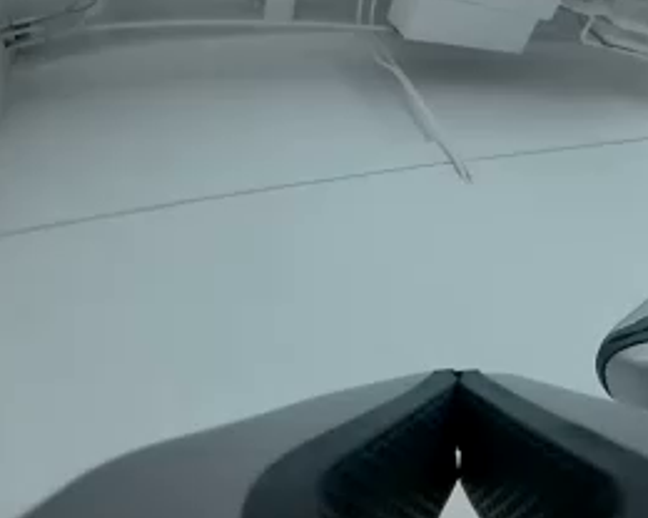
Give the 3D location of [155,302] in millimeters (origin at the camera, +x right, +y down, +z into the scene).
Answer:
(-451, 122, 1054)

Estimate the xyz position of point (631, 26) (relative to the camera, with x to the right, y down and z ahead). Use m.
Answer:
(2.059, -1.615, 1.690)

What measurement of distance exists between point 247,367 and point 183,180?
663 millimetres

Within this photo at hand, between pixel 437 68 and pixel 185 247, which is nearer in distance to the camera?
pixel 185 247

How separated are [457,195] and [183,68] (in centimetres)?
136.3

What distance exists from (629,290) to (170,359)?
154.6 cm

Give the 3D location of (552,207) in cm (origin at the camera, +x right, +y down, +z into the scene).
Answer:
(94.3, -19.4, 137.1)

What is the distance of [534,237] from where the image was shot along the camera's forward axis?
1.272m

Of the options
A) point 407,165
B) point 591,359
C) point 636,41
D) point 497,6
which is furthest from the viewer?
point 636,41

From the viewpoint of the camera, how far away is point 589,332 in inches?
41.60

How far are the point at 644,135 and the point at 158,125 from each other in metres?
2.885

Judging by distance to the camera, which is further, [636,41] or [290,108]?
[636,41]

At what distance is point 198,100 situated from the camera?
1.524 m

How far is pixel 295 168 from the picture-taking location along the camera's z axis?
1.367 meters

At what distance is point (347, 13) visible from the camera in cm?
181.6

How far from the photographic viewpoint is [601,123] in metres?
1.856

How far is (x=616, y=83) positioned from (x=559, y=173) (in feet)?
6.225

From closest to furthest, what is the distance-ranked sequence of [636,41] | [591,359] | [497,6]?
[591,359] < [497,6] < [636,41]

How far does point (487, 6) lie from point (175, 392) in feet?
6.940

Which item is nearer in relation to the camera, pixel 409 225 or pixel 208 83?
pixel 409 225

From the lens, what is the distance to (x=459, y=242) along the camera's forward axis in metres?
1.236

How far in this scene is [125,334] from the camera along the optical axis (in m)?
1.001

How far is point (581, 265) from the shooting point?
1.210 m
